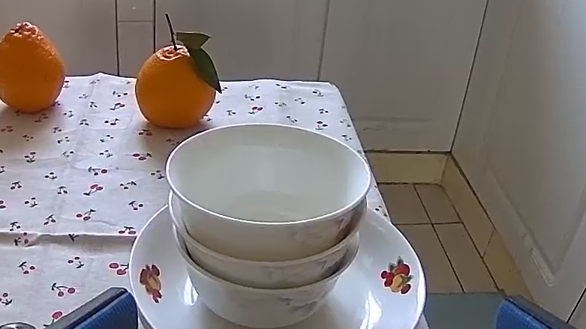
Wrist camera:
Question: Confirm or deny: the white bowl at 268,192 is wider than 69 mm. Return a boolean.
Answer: True

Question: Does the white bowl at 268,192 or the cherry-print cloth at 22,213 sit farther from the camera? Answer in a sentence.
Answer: The cherry-print cloth is the farther one.

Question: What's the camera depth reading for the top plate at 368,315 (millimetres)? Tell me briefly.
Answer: 353 mm, roughly.

